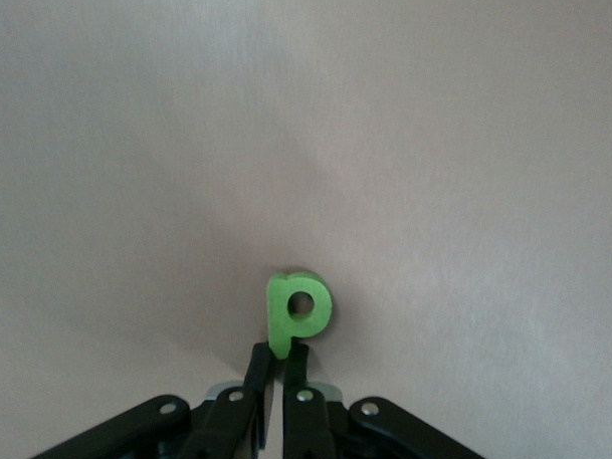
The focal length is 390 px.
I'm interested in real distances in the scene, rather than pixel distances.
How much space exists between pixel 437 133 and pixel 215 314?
0.112m

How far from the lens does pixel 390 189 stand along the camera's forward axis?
0.491 feet

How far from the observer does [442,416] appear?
15.8cm

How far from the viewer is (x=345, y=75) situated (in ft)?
0.479

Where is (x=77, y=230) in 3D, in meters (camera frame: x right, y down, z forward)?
(-0.092, 0.000, 0.155)

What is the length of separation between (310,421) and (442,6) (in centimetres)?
14.7

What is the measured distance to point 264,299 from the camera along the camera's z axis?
15.5cm

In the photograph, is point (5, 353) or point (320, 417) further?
point (5, 353)

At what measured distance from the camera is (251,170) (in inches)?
5.93

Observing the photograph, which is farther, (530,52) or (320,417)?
(530,52)

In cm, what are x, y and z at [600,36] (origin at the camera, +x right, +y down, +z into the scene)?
(10.7, -7.0, 14.2)

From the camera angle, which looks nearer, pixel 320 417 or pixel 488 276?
pixel 320 417

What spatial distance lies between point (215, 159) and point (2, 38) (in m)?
0.093

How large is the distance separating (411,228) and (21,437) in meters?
0.187

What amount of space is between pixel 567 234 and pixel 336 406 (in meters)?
0.110

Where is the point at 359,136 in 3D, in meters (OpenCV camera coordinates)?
(0.020, -0.035, 0.148)

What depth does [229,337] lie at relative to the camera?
15.8 cm

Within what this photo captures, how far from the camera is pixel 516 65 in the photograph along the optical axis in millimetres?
144

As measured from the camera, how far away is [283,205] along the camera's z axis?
0.152 m

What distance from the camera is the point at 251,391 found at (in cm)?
12.2

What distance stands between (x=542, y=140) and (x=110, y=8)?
17.0 cm
